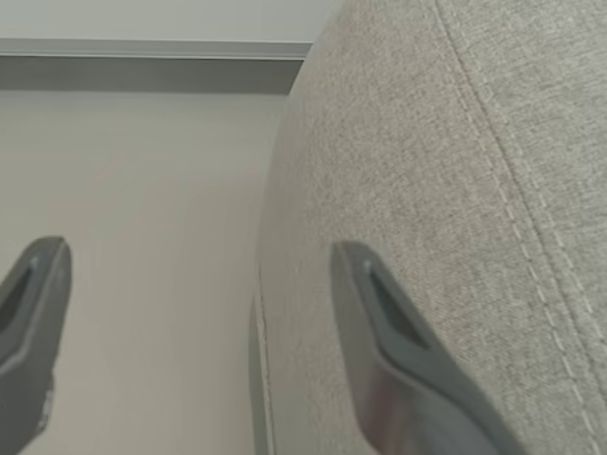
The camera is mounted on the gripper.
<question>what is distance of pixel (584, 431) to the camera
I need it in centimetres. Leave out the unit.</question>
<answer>15.8</answer>
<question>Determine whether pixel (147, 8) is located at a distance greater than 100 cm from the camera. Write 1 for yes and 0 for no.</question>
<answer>0</answer>
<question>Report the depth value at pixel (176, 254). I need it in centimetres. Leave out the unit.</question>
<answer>55.3</answer>
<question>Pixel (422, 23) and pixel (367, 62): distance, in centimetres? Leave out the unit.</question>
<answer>2.5</answer>
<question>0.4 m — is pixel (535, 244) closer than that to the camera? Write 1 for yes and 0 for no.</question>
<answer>1</answer>
